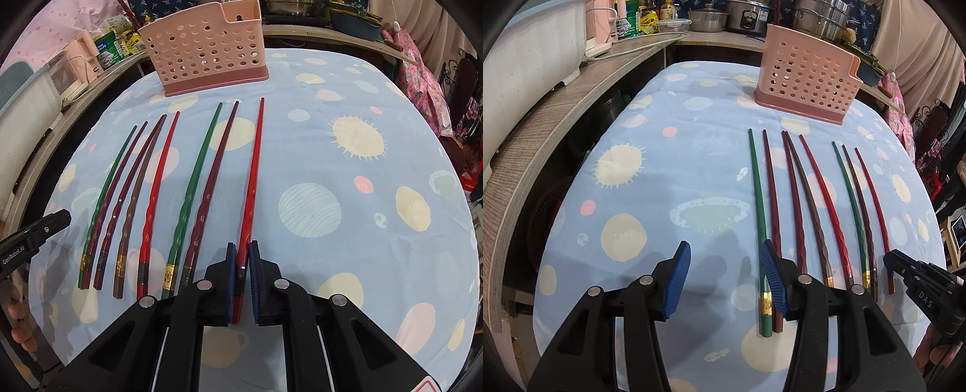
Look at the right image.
Between point column 778, row 51 and point column 598, row 292, the one closer to the camera is point column 598, row 292.
Between point column 677, row 193 and point column 703, row 37, the one closer to the camera is point column 677, row 193.
Between point column 673, row 181 and point column 618, row 255, the one closer to the camera is point column 618, row 255.
